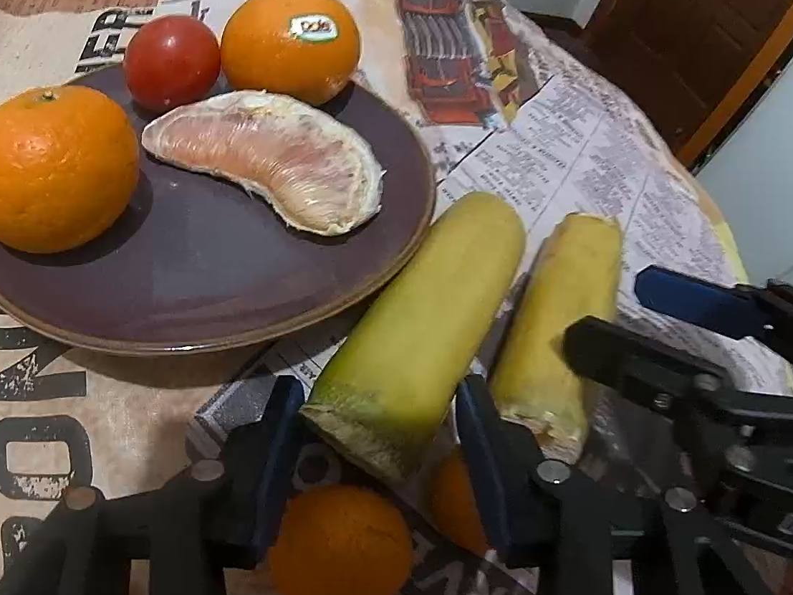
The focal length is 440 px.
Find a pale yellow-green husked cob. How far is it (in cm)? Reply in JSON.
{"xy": [380, 400], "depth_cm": 10.5}
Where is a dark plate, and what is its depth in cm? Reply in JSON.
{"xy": [196, 270], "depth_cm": 13.5}
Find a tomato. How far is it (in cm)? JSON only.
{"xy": [172, 56], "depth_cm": 16.2}
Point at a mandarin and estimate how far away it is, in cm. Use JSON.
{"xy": [53, 160], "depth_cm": 9.9}
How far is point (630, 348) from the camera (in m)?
0.111
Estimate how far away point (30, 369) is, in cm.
10.8
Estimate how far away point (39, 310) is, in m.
0.095
